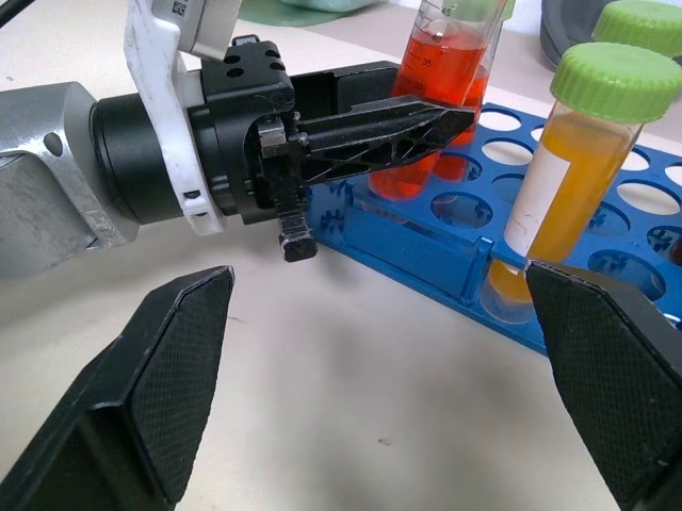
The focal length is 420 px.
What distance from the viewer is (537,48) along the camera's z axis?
0.47m

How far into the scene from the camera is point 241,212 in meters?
0.16

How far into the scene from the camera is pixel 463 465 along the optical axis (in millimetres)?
153

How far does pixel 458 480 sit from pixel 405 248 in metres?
0.10

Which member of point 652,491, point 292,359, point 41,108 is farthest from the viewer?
point 292,359

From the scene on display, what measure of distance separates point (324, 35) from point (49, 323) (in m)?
0.43

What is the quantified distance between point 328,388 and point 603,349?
0.12m

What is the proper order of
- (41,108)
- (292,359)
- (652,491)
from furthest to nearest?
(292,359)
(41,108)
(652,491)

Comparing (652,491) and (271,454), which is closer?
(652,491)

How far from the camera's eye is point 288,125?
0.14 meters

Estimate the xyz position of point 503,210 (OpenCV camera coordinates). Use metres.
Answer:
(0.079, -0.021, 0.198)

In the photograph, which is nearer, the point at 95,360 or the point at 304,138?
the point at 95,360

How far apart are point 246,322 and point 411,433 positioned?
89mm

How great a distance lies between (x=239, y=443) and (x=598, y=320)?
0.435 ft

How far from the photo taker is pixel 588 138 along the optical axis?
5.38 inches

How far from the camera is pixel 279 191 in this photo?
0.15 meters

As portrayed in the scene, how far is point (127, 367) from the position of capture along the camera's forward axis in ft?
0.20

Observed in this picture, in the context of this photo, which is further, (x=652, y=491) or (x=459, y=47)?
(x=459, y=47)

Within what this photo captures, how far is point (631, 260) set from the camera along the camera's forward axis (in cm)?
18.2

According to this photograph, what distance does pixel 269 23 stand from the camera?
1.669 feet

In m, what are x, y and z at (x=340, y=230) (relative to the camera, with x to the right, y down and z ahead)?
(0.002, -0.013, 0.230)

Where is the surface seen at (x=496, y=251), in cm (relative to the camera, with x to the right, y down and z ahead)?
(6.8, -0.1, 17.9)

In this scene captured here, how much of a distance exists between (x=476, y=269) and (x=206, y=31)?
0.14 metres
